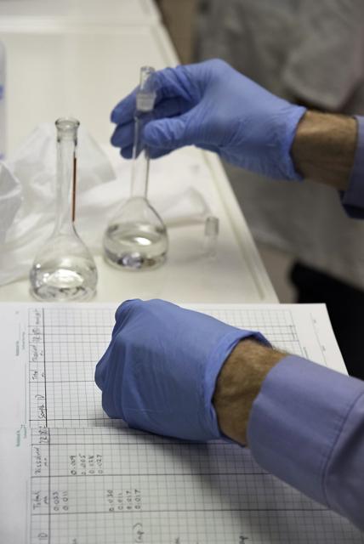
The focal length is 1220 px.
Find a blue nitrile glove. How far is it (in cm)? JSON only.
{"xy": [215, 119], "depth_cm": 98.4}
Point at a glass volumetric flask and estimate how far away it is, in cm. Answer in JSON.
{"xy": [137, 212], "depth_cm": 96.4}
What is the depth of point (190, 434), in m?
0.77
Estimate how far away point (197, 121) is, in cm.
98.2
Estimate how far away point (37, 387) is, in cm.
80.0
